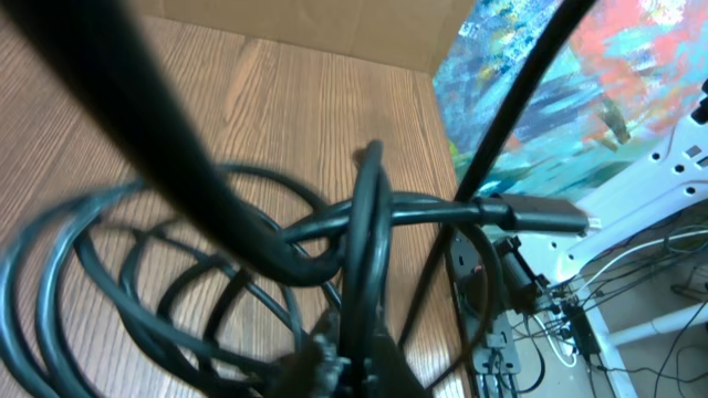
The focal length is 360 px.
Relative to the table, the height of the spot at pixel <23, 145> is 0.0 cm.
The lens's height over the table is 46.8 cm.
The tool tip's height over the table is 37.4 cm.
